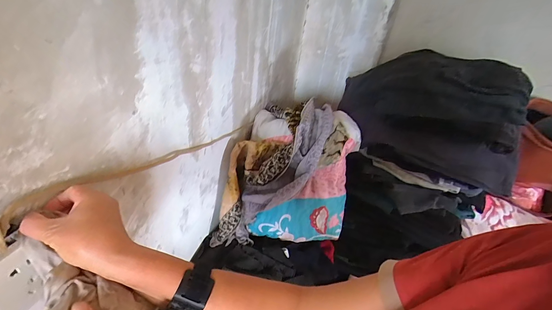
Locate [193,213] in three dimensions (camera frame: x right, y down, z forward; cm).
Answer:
(-21.7, 15.3, 73.7)

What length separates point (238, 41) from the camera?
697 mm

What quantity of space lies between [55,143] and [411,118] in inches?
31.16

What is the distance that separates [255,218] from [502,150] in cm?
67.7

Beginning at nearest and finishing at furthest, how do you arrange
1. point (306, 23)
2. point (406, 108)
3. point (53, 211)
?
point (53, 211), point (406, 108), point (306, 23)

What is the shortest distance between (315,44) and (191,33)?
33.14 inches

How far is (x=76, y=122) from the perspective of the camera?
0.35 meters

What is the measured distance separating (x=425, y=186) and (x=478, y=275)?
0.71 metres

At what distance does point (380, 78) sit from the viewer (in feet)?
2.64

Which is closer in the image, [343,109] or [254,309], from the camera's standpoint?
[254,309]

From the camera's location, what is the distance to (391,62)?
2.689ft

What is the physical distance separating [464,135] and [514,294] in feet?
2.21

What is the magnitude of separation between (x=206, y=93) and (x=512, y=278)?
57.8 cm

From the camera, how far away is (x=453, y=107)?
73.5 cm

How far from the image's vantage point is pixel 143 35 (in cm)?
41.3

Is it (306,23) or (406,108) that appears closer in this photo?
(406,108)

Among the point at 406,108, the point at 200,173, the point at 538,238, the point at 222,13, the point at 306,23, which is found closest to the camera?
the point at 538,238

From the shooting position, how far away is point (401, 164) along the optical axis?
85.3 cm

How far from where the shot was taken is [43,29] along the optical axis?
0.29 metres

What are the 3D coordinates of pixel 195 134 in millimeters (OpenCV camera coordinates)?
(-178, -46, 625)

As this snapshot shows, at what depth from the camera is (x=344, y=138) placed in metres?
0.78

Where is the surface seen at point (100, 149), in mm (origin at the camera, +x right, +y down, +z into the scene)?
(-247, -7, 397)

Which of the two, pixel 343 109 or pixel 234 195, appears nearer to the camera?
pixel 234 195
